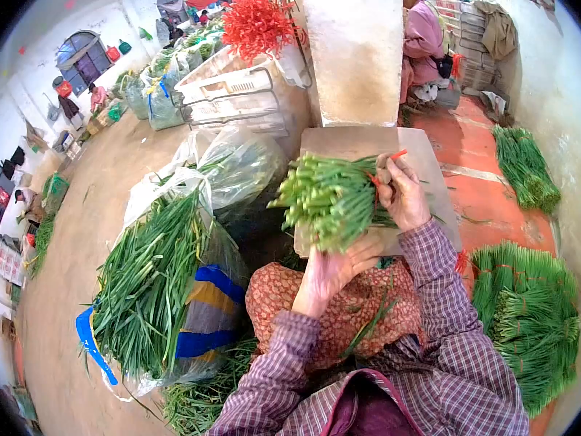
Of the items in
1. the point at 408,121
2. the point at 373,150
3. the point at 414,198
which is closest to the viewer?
the point at 414,198

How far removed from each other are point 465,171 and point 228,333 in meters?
1.37

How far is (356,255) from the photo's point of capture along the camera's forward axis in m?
0.38

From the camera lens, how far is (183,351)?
0.35 meters

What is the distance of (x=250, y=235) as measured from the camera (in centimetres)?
85.2

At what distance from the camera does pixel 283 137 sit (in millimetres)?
855

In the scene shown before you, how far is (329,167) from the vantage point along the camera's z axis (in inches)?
10.20

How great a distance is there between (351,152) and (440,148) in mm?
842

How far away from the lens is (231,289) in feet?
2.02

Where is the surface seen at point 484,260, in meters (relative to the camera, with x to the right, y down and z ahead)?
(0.801, 0.174, 0.652)

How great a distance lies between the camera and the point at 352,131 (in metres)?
0.67

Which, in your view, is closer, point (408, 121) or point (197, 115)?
point (197, 115)

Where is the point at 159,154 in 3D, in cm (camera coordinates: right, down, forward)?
(-110.1, -52.9, 159.4)

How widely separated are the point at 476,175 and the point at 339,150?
980mm

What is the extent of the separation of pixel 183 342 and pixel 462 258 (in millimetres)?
1004

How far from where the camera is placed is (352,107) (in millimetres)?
659

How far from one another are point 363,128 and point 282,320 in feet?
2.02

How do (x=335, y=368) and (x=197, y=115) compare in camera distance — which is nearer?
(x=335, y=368)

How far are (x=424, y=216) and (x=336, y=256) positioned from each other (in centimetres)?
17.6

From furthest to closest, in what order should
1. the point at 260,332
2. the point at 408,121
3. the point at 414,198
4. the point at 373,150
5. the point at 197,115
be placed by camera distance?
the point at 408,121 → the point at 197,115 → the point at 373,150 → the point at 260,332 → the point at 414,198

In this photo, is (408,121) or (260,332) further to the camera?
(408,121)

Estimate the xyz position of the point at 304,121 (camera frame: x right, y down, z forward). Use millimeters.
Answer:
(68, -483, 1051)

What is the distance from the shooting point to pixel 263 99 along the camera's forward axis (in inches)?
28.78
